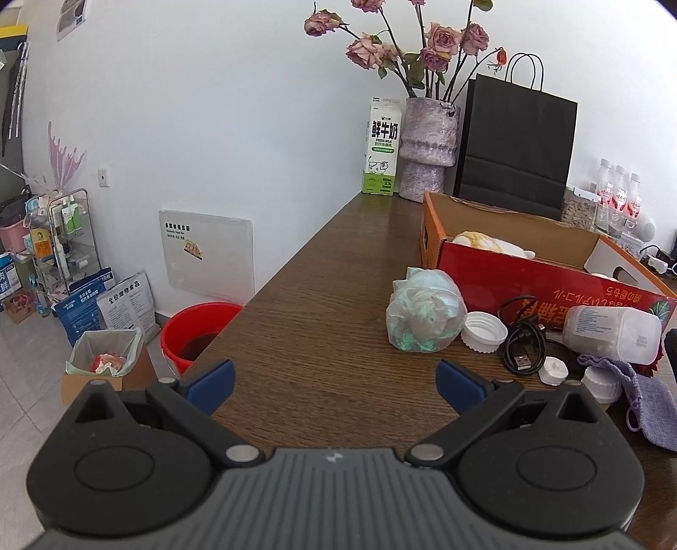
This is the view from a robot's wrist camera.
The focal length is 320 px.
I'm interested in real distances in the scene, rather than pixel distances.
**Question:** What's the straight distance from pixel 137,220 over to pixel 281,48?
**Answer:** Best guess: 902 mm.

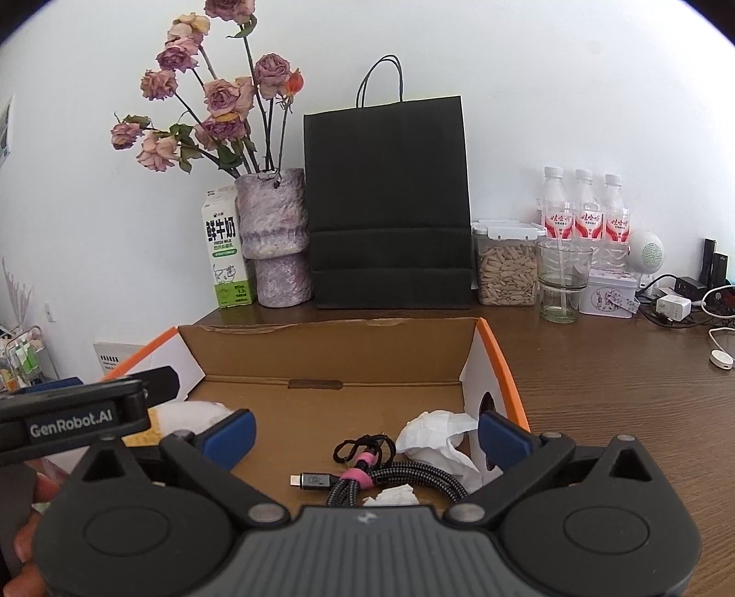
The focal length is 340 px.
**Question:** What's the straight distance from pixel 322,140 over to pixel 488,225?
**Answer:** Best guess: 295 mm.

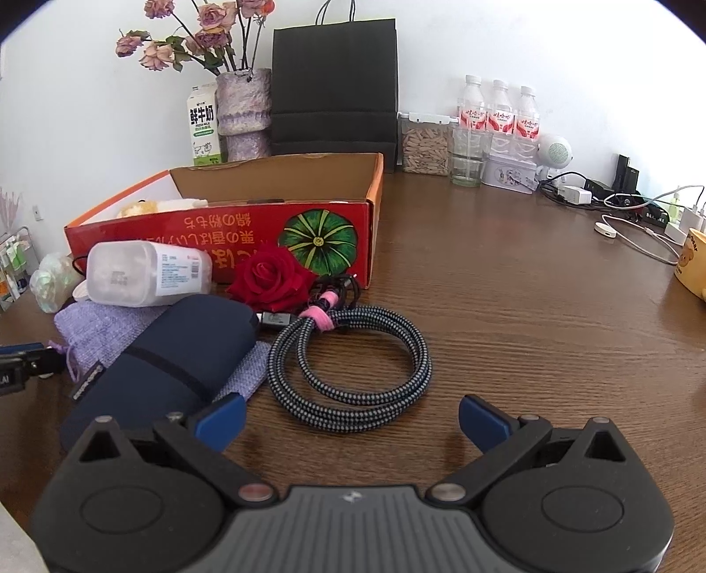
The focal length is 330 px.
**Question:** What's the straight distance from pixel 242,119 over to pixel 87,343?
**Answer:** Best guess: 620 mm.

